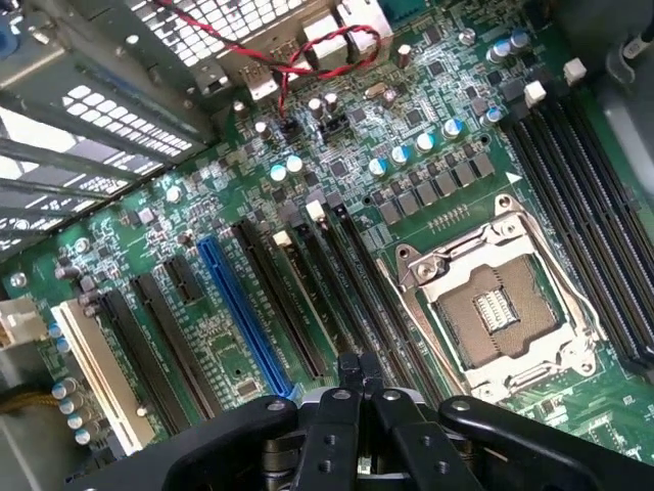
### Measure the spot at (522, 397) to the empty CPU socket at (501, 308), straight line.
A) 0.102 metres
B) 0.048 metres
B

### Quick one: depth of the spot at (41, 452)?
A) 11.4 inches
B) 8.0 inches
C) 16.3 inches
B

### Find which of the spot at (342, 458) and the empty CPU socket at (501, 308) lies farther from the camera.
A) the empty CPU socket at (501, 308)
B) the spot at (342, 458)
A

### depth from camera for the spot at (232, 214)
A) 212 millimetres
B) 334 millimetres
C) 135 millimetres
A

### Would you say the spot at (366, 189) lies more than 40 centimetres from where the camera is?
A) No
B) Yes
A

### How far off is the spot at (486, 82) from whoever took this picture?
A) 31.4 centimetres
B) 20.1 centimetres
B

